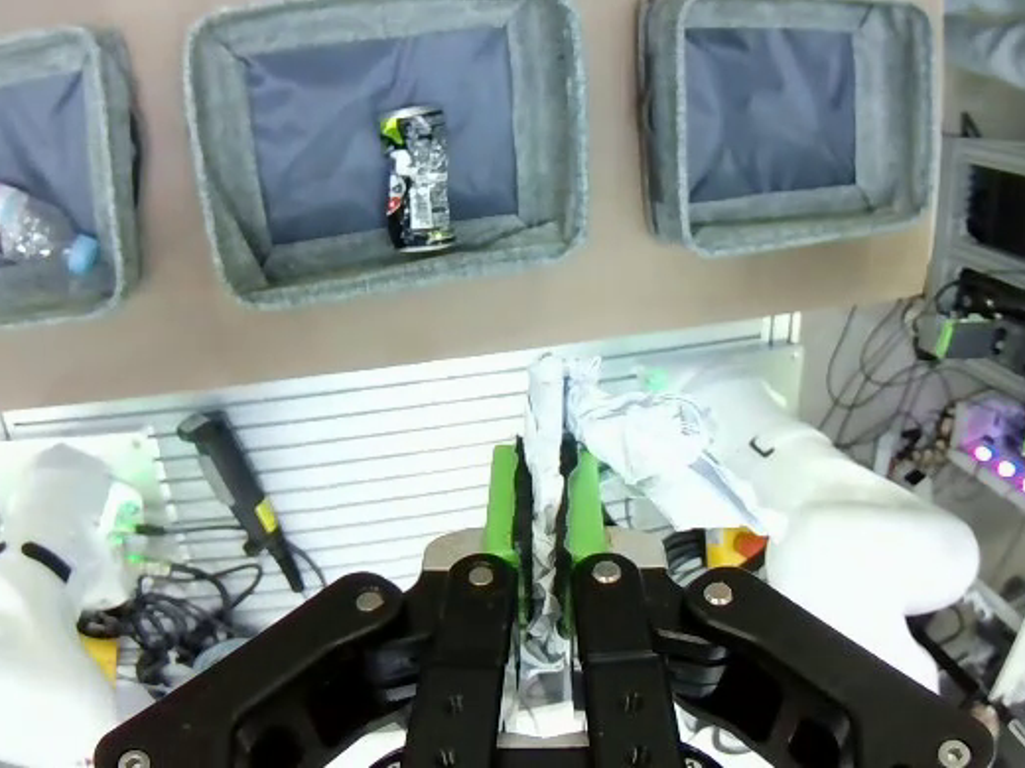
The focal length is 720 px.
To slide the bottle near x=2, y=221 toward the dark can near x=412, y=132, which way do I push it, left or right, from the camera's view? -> Right.
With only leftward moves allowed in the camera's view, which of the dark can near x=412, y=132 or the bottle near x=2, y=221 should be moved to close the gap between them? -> The dark can.
